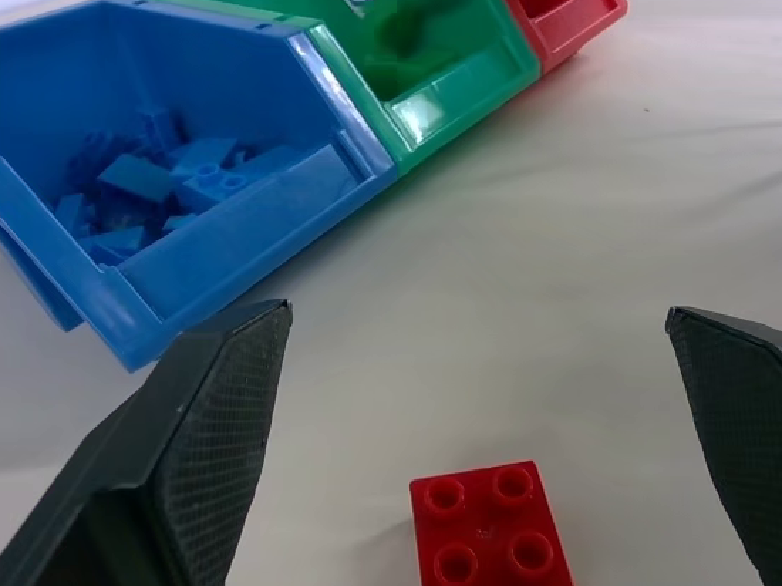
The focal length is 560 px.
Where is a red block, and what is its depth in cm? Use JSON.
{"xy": [491, 541], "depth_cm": 11.9}
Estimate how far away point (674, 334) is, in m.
0.10
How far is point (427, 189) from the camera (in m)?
0.27
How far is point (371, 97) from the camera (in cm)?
22.9
